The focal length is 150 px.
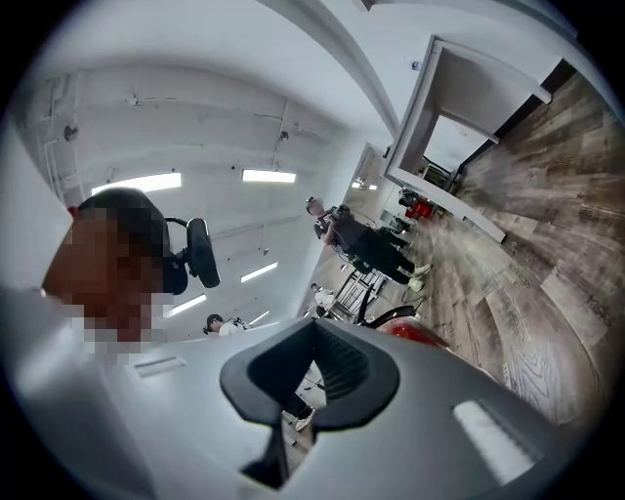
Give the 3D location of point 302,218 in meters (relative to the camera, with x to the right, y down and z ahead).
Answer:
(-0.451, -0.920, 4.640)

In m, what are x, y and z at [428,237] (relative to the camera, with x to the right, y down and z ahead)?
(1.989, -0.164, 2.262)

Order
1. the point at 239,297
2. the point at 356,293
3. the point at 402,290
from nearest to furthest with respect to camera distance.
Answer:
the point at 402,290 → the point at 356,293 → the point at 239,297

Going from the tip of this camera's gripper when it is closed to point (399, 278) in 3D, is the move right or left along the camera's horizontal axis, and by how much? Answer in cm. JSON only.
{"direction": "right", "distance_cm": 91.0}

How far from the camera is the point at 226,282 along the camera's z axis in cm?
405.0

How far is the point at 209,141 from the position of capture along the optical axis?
66.27 inches

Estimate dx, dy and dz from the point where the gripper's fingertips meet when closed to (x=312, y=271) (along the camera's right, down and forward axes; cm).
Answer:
(-11.4, 83.4, 507.8)

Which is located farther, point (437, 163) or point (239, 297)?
point (239, 297)

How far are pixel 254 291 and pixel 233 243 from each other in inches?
109.34

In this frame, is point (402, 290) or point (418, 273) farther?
point (402, 290)

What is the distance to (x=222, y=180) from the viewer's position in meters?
2.270

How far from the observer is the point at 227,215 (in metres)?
2.781

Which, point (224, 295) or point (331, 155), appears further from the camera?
point (224, 295)

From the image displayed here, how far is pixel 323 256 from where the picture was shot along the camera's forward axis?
4926 mm

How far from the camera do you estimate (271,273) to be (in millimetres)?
5466

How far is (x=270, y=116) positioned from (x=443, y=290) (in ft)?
10.125

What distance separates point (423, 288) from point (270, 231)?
152.65 inches

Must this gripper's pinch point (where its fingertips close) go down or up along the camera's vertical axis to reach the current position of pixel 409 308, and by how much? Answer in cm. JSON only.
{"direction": "down", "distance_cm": 2.8}

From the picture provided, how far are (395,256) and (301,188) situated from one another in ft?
10.586

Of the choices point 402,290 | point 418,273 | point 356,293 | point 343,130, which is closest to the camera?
point 418,273

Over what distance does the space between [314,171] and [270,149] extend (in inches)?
61.23

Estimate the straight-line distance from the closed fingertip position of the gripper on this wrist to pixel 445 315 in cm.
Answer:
89.8

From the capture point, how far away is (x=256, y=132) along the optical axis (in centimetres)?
208.9

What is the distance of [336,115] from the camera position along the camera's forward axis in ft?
7.190

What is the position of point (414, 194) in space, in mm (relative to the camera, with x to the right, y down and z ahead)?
(3027, -1613, 3933)

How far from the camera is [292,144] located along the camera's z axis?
8.933ft

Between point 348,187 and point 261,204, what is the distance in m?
2.149
